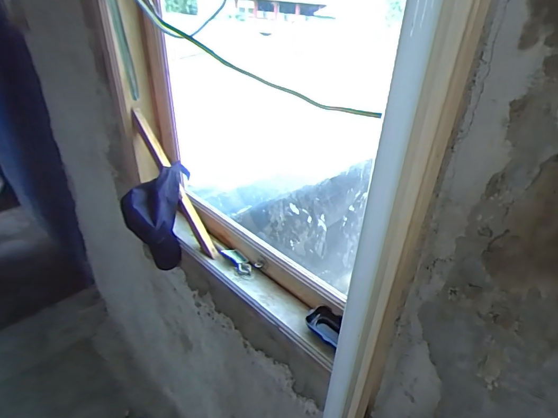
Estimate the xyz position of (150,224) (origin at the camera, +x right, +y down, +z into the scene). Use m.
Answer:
(-0.284, 0.035, 0.829)

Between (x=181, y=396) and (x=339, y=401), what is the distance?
0.976 m

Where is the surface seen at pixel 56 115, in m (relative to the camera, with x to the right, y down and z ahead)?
(-0.771, -0.326, 1.298)

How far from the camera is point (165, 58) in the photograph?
80.8cm

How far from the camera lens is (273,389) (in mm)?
761

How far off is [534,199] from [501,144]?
52mm

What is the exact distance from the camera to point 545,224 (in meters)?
0.305

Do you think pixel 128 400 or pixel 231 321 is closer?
pixel 231 321

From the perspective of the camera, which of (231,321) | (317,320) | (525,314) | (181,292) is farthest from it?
(181,292)

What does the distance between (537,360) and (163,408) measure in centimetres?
140.6

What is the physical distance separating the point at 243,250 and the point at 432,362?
0.482 meters

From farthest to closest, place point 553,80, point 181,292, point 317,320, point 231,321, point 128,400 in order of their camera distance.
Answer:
1. point 128,400
2. point 181,292
3. point 231,321
4. point 317,320
5. point 553,80

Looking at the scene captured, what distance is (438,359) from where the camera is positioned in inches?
17.34

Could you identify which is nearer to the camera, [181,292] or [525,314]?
[525,314]

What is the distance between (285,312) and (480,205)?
0.457m

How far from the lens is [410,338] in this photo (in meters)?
0.469

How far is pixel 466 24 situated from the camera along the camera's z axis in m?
0.269

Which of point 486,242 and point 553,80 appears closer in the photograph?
point 553,80

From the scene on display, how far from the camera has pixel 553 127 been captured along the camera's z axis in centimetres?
28.2

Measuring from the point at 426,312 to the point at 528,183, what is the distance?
0.611 feet

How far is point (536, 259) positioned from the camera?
1.050 feet

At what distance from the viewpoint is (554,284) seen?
0.318 metres

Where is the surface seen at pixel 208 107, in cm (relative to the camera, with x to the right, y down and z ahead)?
(-18.6, -27.1, 99.5)
